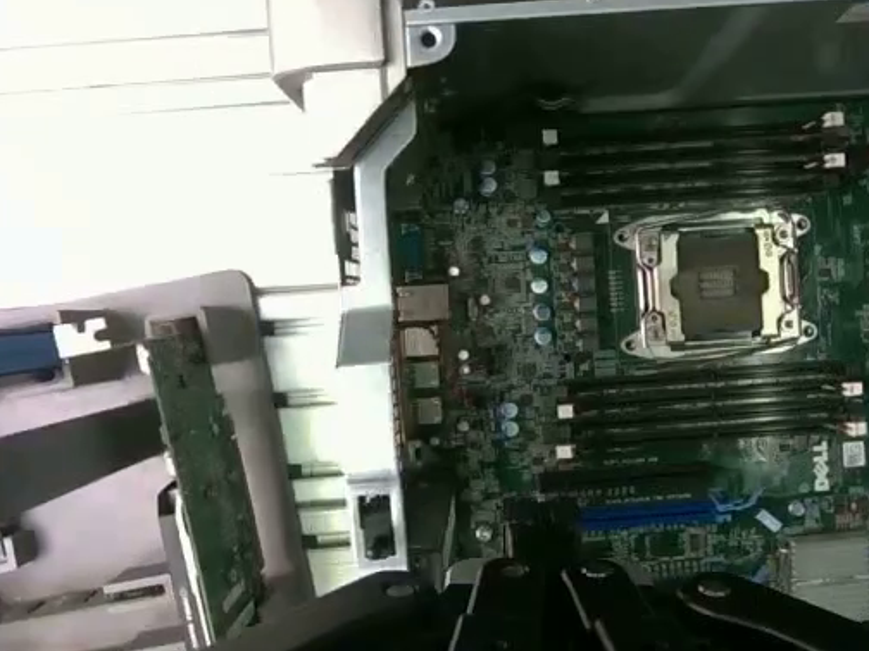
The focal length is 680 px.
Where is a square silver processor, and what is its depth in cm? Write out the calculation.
Location: (716, 274)
Edge pixels: (636, 290), (796, 279)
Span in the image = √((796 − 636)² + (290 − 279)²) = 160 px
Actual span ≈ 8.4 cm
Depth = focal length × actual span ÷ span in the image = 680 × 8.4 ÷ 160 = 35.7 cm
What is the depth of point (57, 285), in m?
0.369
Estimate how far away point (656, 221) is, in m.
0.353
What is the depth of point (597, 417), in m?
0.355
